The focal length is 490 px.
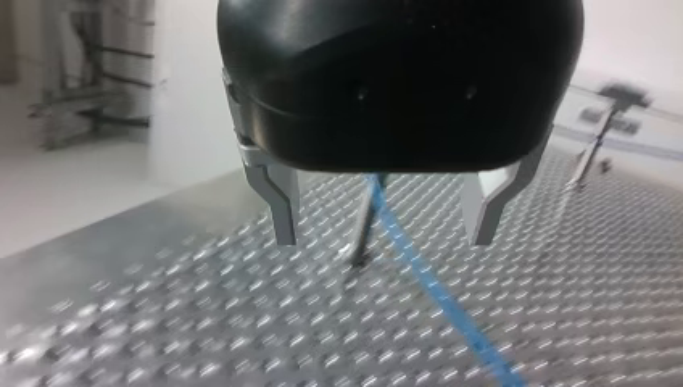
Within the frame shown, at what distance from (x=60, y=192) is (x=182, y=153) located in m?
0.40

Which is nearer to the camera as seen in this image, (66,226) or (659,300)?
(659,300)

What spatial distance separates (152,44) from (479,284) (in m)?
1.85

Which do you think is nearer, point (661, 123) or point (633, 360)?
point (633, 360)

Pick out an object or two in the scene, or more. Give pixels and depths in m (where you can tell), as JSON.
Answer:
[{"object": "cable", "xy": [427, 291]}, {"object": "thin dark post", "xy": [366, 234], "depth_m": 0.303}]

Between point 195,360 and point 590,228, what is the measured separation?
37.4 cm

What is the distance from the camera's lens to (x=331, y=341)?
243mm

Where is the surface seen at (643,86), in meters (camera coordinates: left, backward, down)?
(-0.734, -1.215, -0.303)

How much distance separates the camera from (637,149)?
3.405 feet

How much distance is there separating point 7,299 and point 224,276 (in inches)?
3.88

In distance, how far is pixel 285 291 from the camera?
269 mm

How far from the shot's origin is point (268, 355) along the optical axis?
22.5 cm

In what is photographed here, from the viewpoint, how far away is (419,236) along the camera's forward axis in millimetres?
360

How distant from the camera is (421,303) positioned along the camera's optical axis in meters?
0.29

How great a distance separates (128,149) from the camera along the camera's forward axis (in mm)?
1968

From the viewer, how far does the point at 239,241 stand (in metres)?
0.30

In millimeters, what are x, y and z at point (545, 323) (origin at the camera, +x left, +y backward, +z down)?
(-120, -297, 69)

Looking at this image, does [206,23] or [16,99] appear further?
[16,99]
